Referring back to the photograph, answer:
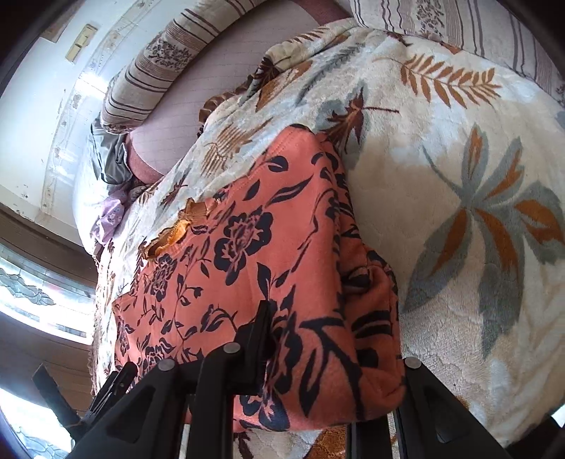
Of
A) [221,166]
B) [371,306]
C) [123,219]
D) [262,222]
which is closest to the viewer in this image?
[371,306]

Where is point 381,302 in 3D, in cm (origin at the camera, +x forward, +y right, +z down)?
(8.9, 4.3, 2.4)

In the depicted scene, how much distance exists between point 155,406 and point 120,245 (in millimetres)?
739

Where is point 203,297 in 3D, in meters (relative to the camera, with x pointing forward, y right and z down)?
(0.192, -0.079, 0.047)

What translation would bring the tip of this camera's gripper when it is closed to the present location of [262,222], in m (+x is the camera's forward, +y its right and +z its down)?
(0.050, -0.021, -0.058)

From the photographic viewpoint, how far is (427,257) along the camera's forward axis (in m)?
0.118

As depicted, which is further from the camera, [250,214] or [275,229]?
[250,214]

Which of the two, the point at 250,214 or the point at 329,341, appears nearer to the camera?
the point at 329,341

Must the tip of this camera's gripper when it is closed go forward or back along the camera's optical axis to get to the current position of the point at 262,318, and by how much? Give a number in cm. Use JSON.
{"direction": "back", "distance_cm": 2.7}

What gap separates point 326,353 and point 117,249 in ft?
2.636

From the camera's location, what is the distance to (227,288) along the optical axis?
17.7 cm

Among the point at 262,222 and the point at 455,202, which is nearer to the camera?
the point at 455,202

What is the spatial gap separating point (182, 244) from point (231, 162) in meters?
0.143

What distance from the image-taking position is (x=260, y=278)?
0.154 m

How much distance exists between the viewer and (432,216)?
0.124 meters

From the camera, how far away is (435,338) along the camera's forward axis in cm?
9.8

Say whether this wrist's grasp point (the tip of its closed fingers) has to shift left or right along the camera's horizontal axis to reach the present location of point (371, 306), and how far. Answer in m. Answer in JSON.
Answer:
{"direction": "right", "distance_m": 0.037}

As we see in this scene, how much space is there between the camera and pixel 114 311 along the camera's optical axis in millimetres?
342

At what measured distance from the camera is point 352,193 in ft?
0.556

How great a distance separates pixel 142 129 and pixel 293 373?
0.707 meters

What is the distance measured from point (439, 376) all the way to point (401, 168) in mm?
154

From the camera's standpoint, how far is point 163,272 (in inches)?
10.93

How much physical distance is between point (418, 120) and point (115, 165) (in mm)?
800

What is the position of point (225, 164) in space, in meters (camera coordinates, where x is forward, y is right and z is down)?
(0.313, -0.095, -0.132)

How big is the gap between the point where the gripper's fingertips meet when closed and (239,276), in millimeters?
59

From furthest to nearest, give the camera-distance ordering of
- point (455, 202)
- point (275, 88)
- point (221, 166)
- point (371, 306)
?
point (275, 88) > point (221, 166) > point (455, 202) > point (371, 306)

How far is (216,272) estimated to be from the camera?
0.633ft
